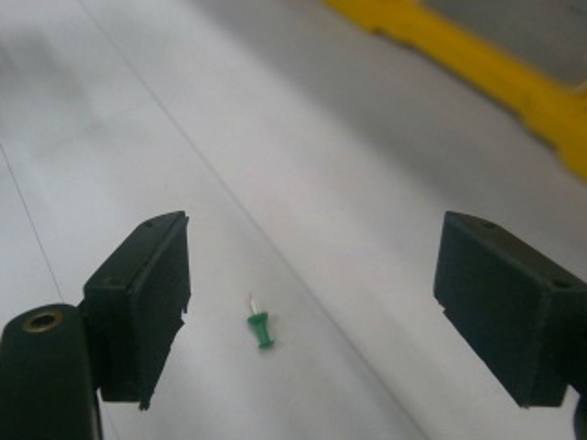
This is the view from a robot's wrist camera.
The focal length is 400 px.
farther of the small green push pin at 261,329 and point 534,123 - Point 534,123.
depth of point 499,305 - 3in.
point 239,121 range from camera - 9in.
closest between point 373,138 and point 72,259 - Point 72,259.
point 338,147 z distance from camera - 8in.
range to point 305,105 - 9in.
